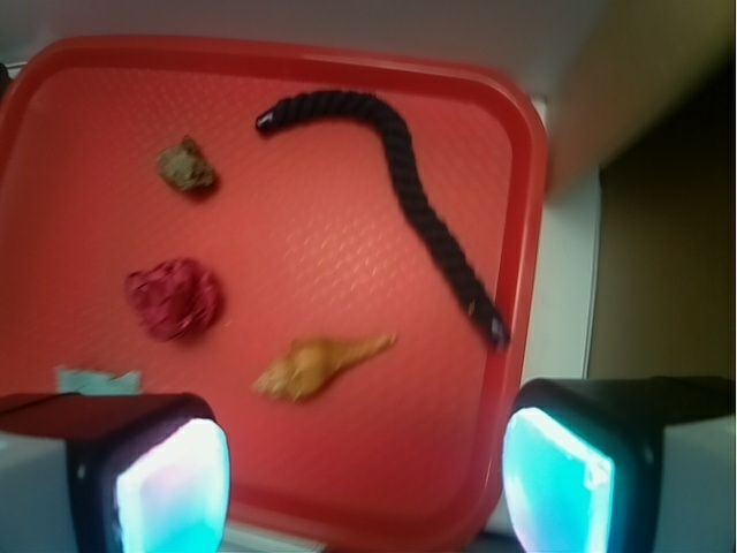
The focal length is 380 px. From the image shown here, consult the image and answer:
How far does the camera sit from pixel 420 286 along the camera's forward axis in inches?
9.34

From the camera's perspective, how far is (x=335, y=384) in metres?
0.23

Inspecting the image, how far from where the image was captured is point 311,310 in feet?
0.78

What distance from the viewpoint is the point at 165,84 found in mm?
263

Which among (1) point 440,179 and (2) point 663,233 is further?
(1) point 440,179

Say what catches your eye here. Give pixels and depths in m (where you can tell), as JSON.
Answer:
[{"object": "tray", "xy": [344, 462], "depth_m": 0.227}, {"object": "red ball", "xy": [173, 297], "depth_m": 0.207}, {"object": "rope", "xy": [408, 184]}, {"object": "rock", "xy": [184, 166], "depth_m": 0.227}, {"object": "shell", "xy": [317, 365], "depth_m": 0.211}]

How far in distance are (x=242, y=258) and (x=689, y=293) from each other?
23.8 cm

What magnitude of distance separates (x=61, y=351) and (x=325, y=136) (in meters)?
0.23

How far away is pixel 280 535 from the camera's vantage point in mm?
222

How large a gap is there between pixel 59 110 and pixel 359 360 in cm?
28.8

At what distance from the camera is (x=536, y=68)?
232 millimetres

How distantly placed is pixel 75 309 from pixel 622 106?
1.104 feet

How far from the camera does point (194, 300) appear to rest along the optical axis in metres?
0.22

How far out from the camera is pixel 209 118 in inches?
10.18

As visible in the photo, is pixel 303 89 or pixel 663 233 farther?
pixel 303 89

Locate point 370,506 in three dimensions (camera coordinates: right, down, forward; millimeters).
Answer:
(12, 134, 223)

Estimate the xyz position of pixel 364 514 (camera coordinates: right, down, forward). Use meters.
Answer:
(0.009, 0.139, 0.221)
